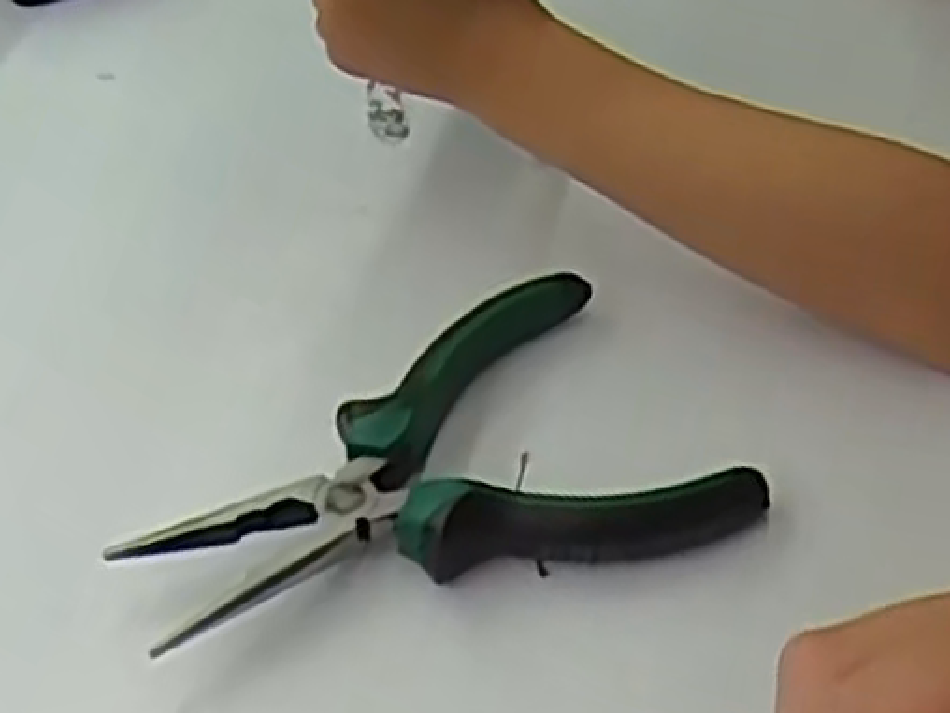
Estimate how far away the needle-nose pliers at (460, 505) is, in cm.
35.0
